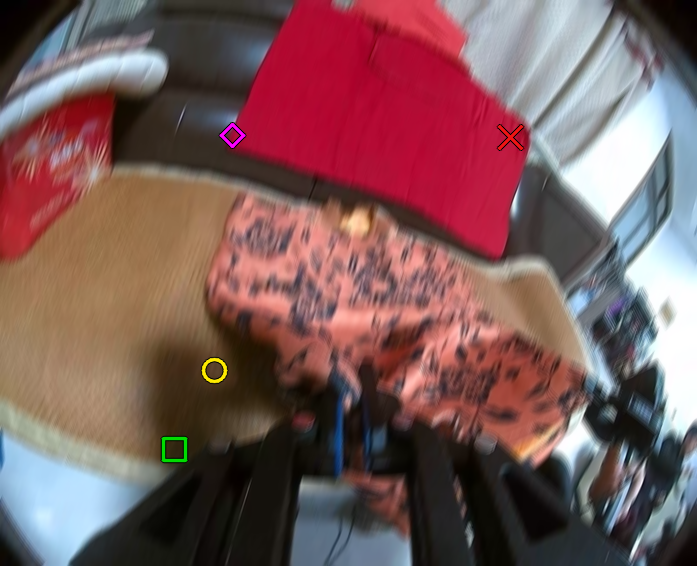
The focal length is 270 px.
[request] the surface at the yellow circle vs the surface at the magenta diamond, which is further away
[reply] surface at the magenta diamond
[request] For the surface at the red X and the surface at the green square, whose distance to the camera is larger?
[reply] surface at the red X
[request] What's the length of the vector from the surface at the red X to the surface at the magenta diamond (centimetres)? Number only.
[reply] 79.0
